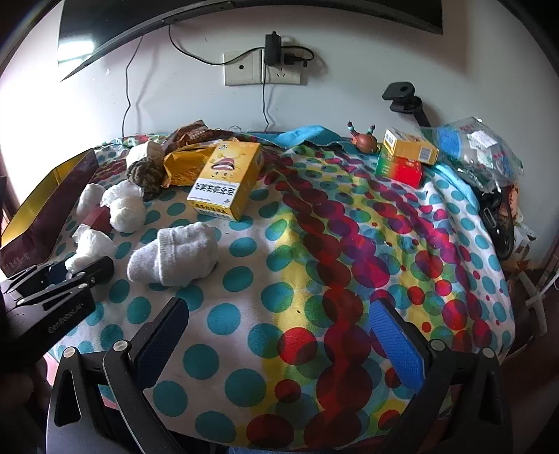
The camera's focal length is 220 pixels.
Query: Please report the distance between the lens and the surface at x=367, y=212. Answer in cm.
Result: Roughly 22.1 cm.
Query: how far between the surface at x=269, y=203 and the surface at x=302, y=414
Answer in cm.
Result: approx 19.6 cm
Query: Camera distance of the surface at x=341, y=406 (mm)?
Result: 91 mm or so.
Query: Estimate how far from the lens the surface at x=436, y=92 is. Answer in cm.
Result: It's roughly 31.8 cm from the lens.
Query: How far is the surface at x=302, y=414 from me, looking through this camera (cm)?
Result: 8.9 cm from the camera.
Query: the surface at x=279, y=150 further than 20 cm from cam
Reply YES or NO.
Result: YES
